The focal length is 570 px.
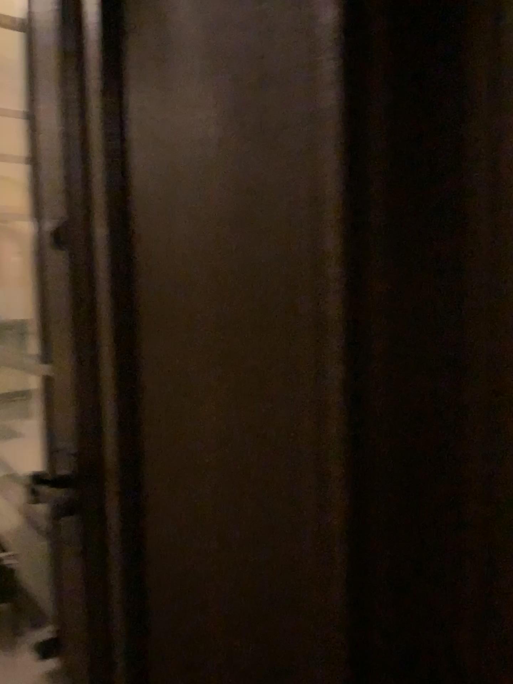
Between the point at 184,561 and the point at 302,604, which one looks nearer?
the point at 302,604

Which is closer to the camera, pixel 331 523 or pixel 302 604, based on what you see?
pixel 331 523

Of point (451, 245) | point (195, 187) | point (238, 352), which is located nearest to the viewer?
point (451, 245)

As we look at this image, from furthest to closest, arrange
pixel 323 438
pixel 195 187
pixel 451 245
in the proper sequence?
pixel 195 187
pixel 323 438
pixel 451 245

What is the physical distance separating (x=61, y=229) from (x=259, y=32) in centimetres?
54

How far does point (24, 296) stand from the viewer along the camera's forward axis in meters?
1.13

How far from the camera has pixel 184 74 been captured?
73 centimetres

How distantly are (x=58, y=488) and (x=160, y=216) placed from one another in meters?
0.58

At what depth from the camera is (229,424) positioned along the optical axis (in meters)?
0.69

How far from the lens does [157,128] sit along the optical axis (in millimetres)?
774

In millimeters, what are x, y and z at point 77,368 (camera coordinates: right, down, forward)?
(-314, 60, 1006)

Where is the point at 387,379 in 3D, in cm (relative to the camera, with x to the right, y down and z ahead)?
(13, 4, 55)

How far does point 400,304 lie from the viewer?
0.52 metres

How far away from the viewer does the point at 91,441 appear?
3.27 feet

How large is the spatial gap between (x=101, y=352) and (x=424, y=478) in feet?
1.80

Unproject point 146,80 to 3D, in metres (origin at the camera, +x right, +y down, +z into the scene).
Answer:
(-0.15, -0.35, 0.78)

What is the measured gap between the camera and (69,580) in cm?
108

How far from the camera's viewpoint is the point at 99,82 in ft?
2.80

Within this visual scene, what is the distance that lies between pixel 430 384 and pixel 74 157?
0.73 m

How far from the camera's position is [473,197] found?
17.6 inches

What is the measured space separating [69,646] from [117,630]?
0.84 feet

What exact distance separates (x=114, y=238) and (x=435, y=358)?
1.85 ft

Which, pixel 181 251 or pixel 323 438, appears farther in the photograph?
pixel 181 251
